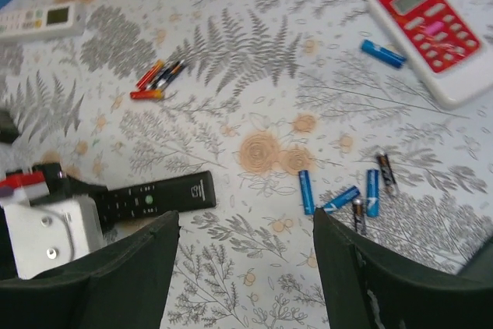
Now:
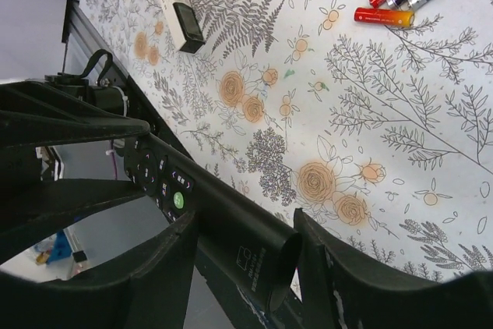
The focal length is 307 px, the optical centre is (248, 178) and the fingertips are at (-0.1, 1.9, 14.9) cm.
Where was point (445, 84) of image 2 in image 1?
[189, 125]
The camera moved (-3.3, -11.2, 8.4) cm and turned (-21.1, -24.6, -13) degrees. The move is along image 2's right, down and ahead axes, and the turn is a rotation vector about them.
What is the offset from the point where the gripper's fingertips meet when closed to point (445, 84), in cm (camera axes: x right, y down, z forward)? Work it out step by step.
In image 1: (189, 125)
Lens distortion: small
Corrected for the turn = (189, 125) rotated by (21.1, 24.6, 13) degrees = (356, -7)
Shift in y = -7 − 84 = -91 px
Pixels from centre = -7 − 178 = -185 px
Depth = (focal length × move down − pixels from centre × move ahead) / shift = (307 × (-11.2) − (-185) × 8.4) / (-91) = (-3438.4 − (-1554)) / (-91) = -1884.4 / (-91) = 20.7 cm
Right of the camera ≈ 13.4 cm
Down from the camera ≈ -6.4 cm
From the fingertips = (right, down, depth) − fingertips = (13.4, -6.4, 20.7) − (-0.1, 1.9, 14.9) = (13.5, -8.3, 5.8) cm
If I closed now, would that point be between the fingertips? no
